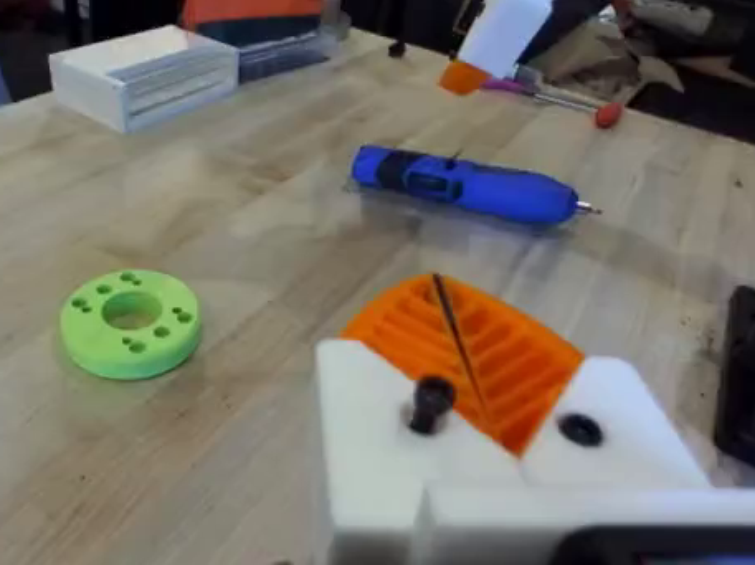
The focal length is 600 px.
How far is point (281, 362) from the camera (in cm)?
39.0
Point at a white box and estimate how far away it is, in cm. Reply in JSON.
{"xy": [134, 78], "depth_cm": 62.4}
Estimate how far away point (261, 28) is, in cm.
78.1
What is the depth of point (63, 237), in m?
0.475
